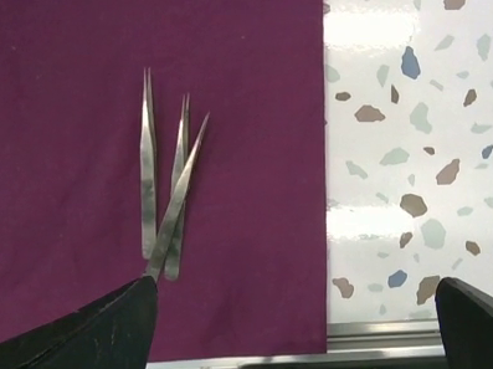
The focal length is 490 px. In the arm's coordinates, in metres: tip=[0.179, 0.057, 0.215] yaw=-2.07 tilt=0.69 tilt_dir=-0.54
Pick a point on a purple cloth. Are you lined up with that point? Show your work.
Purple cloth: pixel (32, 27)
Spot straight below the gripper: (288, 203)
Error right in the picture: about -0.165 m
Error up in the picture: about 0.117 m
Picture right, in the arm's axes = (cos(yaw), sin(yaw)) = (cos(-2.07), sin(-2.07)) = (-0.479, -0.878)
Picture up, in the arm's axes = (-sin(yaw), cos(yaw)) = (0.878, -0.479)
Move = error right * picture right + error up * picture up = -0.165 * (-0.479, -0.878) + 0.117 * (0.878, -0.479) = (0.182, 0.089) m
Target = tip + move = (0.179, 0.057) + (0.182, 0.089) = (0.361, 0.146) m
Distance to move = sqrt(0.182^2 + 0.089^2) = 0.203 m
Lined up (within 0.02 m)? 0.203 >= 0.02, so no
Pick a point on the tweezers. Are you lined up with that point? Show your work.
Tweezers: pixel (162, 242)
Spot straight below the gripper: (288, 203)
Error right in the picture: about -0.090 m
Error up in the picture: about -0.027 m
Picture right, in the arm's axes = (cos(yaw), sin(yaw)) = (cos(-2.07), sin(-2.07)) = (-0.479, -0.878)
Picture up, in the arm's axes = (-sin(yaw), cos(yaw)) = (0.878, -0.479)
Move = error right * picture right + error up * picture up = -0.090 * (-0.479, -0.878) + (-0.027) * (0.878, -0.479) = (0.019, 0.092) m
Target = tip + move = (0.179, 0.057) + (0.019, 0.092) = (0.198, 0.149) m
Distance to move = sqrt(0.019^2 + 0.092^2) = 0.094 m
Lined up (within 0.02 m)? 0.094 >= 0.02, so no
